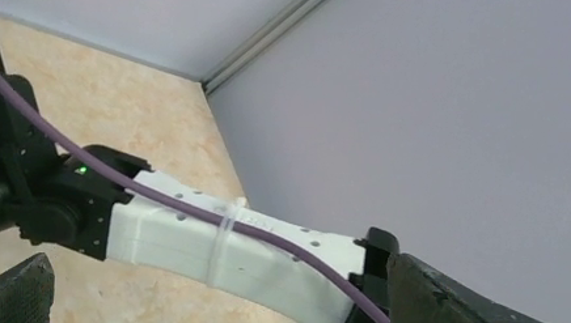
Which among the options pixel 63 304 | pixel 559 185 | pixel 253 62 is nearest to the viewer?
pixel 63 304

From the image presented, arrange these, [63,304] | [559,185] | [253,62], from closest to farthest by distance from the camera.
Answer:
1. [63,304]
2. [559,185]
3. [253,62]

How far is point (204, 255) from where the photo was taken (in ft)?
1.30

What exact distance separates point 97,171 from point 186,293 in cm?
38.6

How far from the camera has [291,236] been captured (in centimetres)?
39.9

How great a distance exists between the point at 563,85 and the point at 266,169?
48.3cm

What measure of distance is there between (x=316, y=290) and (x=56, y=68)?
0.56m

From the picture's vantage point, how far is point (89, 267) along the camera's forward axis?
0.63 metres

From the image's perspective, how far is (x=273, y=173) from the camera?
1.03 m

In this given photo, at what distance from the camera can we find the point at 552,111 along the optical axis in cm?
81.4

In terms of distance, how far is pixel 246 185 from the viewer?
1060 millimetres

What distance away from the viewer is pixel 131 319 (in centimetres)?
63.8

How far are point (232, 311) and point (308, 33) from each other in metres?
0.52

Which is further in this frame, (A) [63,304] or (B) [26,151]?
(A) [63,304]

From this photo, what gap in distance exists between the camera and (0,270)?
538 mm

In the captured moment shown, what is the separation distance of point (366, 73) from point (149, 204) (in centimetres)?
63.8

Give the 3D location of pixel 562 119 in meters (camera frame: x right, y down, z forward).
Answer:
(0.368, -0.055, 0.807)

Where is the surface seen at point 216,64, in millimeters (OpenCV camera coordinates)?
(-135, -185, 1090)

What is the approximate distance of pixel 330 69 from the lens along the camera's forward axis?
100.1 centimetres

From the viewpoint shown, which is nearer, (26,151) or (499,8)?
(26,151)

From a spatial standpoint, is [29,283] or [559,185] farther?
[559,185]

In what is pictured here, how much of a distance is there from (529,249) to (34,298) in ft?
2.58

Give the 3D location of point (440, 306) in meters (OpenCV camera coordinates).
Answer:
(0.030, 0.029, 0.115)
